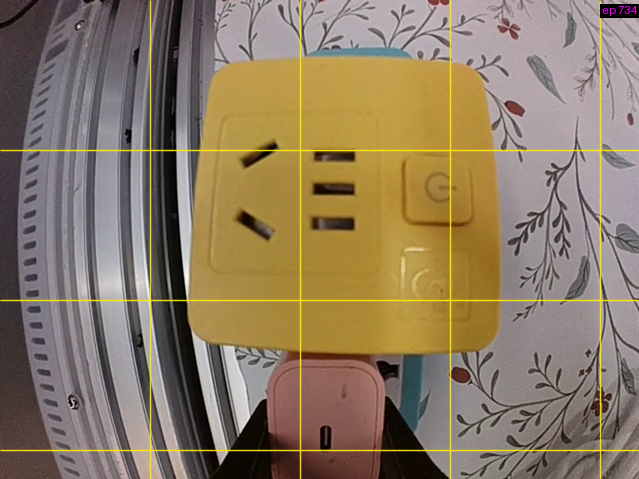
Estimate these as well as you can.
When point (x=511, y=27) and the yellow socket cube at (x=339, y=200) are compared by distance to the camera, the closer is the yellow socket cube at (x=339, y=200).
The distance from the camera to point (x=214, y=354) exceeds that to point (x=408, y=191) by 10 centimeters.
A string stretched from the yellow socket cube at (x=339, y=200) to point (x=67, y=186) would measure 20 centimeters.
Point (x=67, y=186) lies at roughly 18 centimeters from the camera.
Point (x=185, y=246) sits 17 centimeters from the camera.
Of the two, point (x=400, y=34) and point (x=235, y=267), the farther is point (x=400, y=34).
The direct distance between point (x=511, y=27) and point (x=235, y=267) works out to 20 centimeters.
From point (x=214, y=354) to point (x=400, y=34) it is 19 centimeters.
